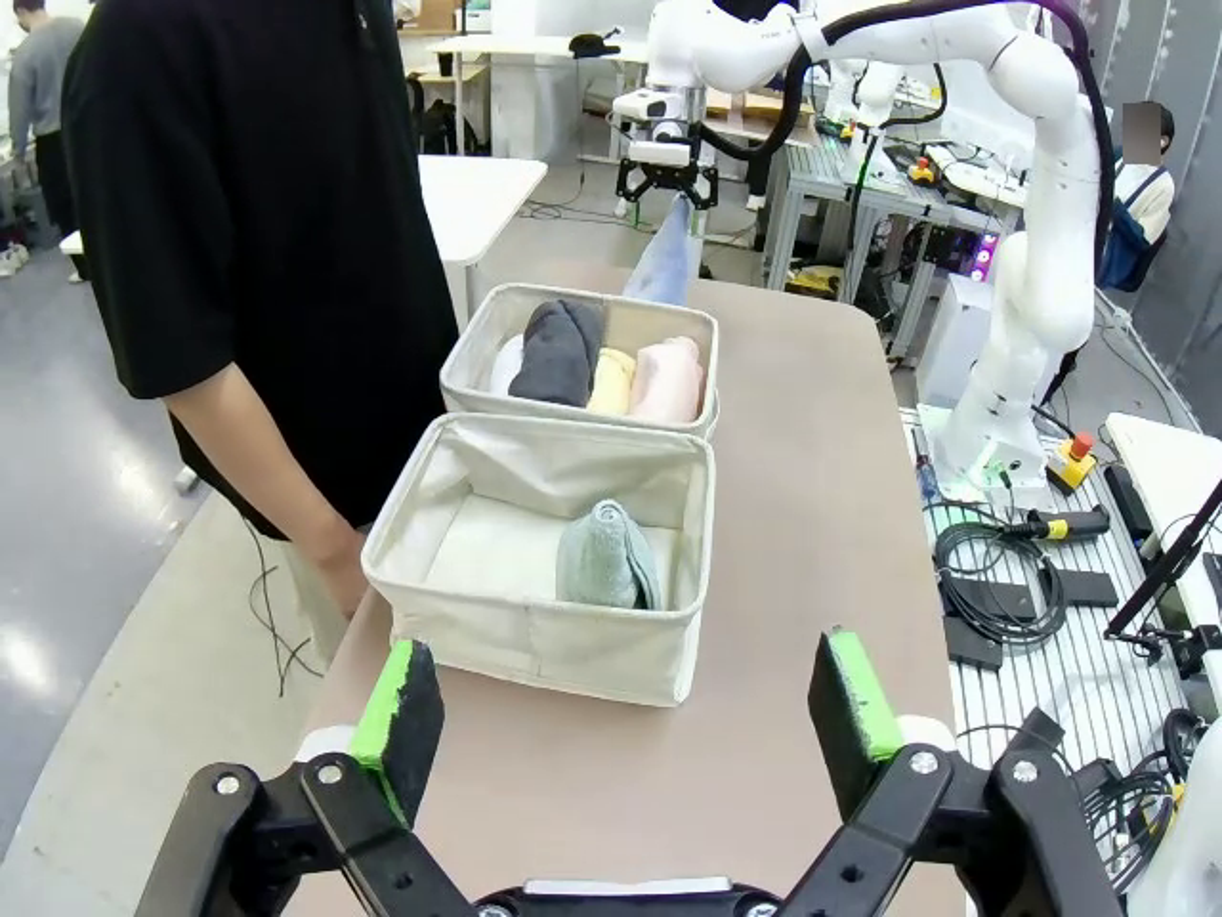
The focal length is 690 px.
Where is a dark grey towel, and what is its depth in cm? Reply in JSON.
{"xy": [566, 329], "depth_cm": 77.0}
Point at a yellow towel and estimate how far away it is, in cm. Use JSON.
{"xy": [617, 367], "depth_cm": 83.0}
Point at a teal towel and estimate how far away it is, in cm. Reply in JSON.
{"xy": [604, 564], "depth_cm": 51.7}
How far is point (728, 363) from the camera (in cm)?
98.4
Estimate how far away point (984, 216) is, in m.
2.060
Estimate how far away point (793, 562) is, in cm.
72.4
